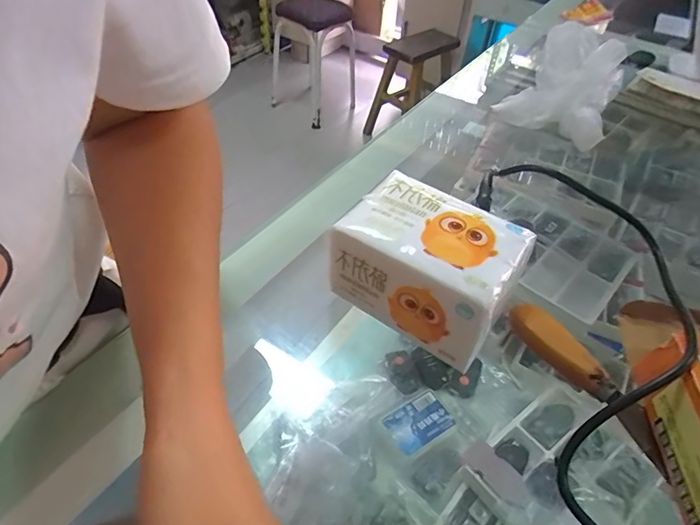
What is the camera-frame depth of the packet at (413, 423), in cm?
58.7
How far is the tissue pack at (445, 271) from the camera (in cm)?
33.1
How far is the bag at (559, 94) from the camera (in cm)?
55.9
